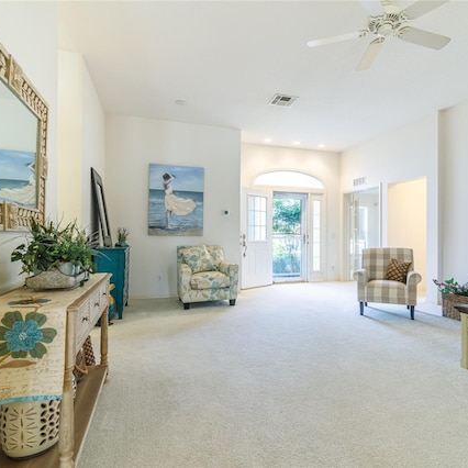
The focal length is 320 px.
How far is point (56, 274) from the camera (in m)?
1.623
